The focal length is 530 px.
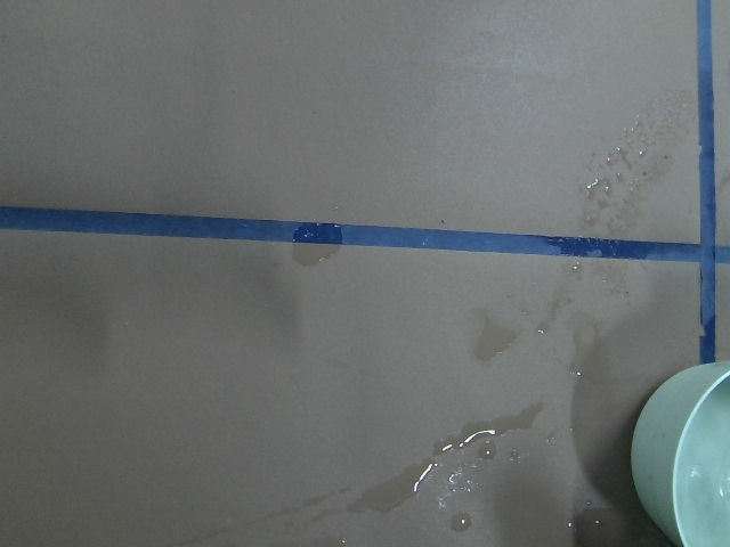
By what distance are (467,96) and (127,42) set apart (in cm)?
16.3

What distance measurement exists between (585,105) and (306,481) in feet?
0.788

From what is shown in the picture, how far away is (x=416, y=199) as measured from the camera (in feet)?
0.865

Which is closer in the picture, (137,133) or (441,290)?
(137,133)

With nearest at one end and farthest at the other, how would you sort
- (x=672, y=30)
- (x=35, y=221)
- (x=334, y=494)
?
1. (x=35, y=221)
2. (x=334, y=494)
3. (x=672, y=30)

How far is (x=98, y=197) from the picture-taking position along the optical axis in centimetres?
23.4

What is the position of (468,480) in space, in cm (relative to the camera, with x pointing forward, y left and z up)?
(26.4, -5.1, -10.2)

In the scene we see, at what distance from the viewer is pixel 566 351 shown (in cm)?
27.7

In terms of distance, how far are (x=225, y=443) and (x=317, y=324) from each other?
0.225 ft

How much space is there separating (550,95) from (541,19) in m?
0.040

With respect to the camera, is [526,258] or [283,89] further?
[526,258]

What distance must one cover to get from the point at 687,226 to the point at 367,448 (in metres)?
0.213

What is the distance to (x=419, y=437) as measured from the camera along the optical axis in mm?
260

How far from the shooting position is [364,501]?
254mm

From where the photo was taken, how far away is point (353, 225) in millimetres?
257

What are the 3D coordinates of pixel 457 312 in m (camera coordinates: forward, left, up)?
(0.266, -0.046, -0.018)

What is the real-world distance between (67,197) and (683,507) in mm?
335

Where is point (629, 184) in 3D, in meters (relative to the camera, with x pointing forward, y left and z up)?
(0.287, -0.143, 0.050)

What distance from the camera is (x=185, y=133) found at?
24.3 cm

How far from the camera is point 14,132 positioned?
0.228m

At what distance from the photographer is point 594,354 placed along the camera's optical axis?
0.280m

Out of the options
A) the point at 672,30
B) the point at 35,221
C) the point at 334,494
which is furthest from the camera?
the point at 672,30

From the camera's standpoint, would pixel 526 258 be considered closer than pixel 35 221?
No
